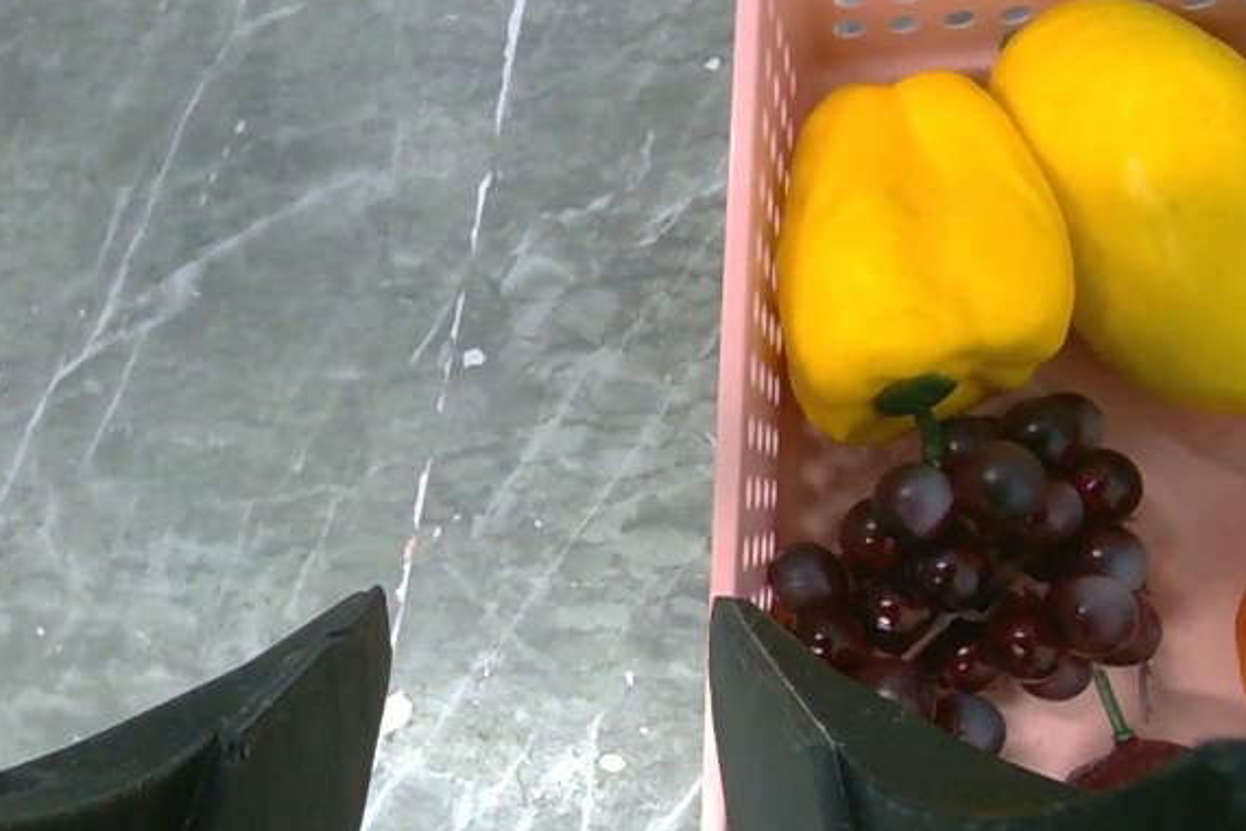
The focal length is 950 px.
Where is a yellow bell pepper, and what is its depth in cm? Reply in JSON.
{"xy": [921, 249], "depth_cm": 21.9}
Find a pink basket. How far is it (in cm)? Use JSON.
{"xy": [745, 417], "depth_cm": 22.0}
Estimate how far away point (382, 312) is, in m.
0.331
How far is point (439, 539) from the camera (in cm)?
32.6
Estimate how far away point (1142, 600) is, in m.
0.237
